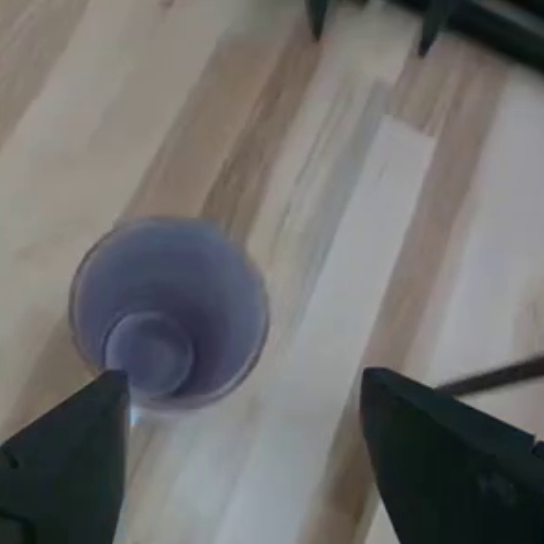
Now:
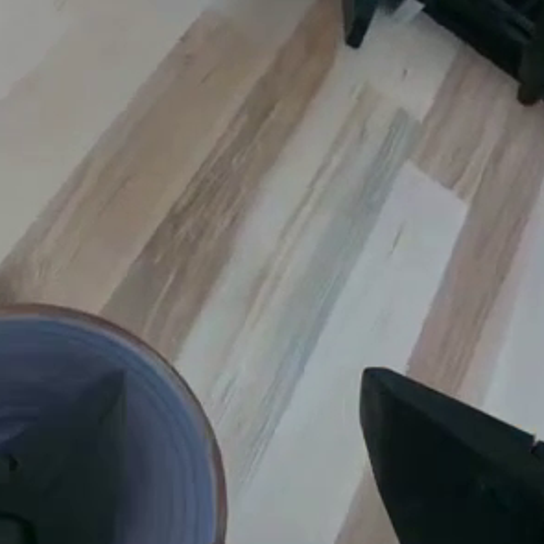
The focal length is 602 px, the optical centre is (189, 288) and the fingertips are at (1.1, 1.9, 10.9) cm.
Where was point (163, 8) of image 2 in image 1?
[196, 33]
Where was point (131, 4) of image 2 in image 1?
[175, 35]
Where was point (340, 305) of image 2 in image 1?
[343, 224]
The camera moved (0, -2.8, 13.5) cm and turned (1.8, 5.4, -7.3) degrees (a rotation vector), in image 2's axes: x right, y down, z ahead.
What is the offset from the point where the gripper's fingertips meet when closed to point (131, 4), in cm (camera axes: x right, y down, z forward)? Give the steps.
Same point in image 1: (175, 35)
Lens distortion: small
Without the rotation = (175, 35) rotated by (-1.8, -5.4, 7.3) degrees = (150, 53)
Parallax in y = 53 - 4 = 49 px
Pixels from centre = 53 - 288 = -235 px
Depth = (focal length · move down - pixels from centre · move ahead) / parallax = (602 · (-2.8) - (-235) · 13.5) / 49 = (-1685.6 - (-3172.5)) / 49 = 1486.9 / 49 = 30.3 cm
Right of the camera = (x - centre x) · depth / focal length = (131 - 189) · 30.3 / 602 = -2.9 cm
Down from the camera = (y - centre y) · depth / focal length = (4 - 288) · 30.3 / 602 = -14.3 cm
From the fingertips = (right, down, depth) - fingertips = (-2.9, -14.3, 30.3) - (1.1, 1.9, 10.9) = (-4.0, -16.2, 19.4) cm
Between the fingers? no
